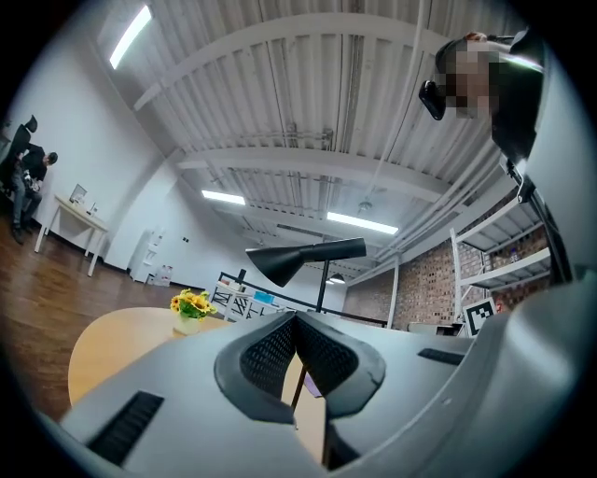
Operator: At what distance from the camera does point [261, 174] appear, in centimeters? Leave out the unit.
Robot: 254.9
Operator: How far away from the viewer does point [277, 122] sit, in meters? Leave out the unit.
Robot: 1.551
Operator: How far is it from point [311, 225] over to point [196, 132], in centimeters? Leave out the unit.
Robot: 310.1
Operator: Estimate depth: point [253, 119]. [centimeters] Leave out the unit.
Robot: 155.4
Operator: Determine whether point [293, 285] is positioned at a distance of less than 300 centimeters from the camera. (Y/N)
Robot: N
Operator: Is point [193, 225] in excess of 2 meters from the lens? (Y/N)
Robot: Y
